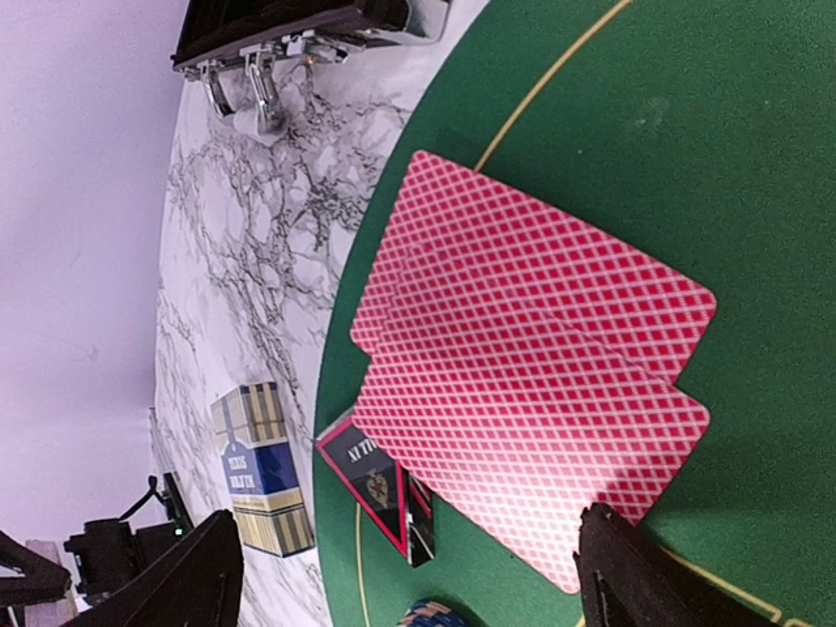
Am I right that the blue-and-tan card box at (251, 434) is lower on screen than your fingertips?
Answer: no
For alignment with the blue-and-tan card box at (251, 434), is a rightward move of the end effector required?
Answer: no
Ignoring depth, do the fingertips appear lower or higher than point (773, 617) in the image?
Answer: higher
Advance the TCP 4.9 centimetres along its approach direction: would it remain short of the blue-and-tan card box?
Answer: yes
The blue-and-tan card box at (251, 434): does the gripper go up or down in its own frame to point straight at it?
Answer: down
